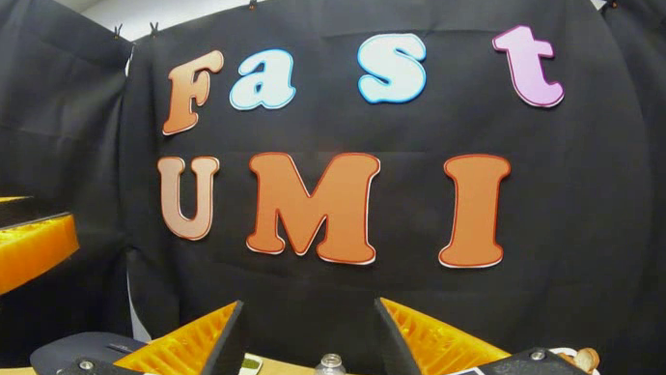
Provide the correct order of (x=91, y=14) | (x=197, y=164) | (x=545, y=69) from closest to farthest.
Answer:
(x=545, y=69)
(x=197, y=164)
(x=91, y=14)

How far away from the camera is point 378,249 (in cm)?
77.0

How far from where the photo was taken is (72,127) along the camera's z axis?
0.832 m

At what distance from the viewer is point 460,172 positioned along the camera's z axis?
72.8 centimetres

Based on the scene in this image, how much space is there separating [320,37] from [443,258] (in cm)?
78.3

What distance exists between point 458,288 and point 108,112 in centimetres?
139.4

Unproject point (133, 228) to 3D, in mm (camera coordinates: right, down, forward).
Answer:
(-748, 193, 996)

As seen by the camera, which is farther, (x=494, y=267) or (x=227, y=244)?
(x=227, y=244)

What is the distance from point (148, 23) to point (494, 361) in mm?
1687

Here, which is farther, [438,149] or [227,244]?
[227,244]

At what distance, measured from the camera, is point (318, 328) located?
79.5 cm

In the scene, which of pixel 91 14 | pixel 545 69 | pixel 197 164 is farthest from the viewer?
pixel 91 14

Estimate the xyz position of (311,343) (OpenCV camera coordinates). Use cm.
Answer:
(-5.2, 51.4, 79.6)

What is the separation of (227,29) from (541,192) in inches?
44.98

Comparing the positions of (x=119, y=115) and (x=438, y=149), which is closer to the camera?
(x=438, y=149)

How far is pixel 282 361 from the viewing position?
81.4 cm

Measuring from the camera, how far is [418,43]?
2.523 feet

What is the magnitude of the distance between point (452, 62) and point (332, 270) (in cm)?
71.5

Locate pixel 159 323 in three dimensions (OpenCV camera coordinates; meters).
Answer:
(-0.633, 0.600, 0.938)

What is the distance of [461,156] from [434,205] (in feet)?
0.507

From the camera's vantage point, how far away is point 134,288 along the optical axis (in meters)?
0.972

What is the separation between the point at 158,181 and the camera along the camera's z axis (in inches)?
38.86

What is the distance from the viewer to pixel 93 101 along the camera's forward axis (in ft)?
2.971
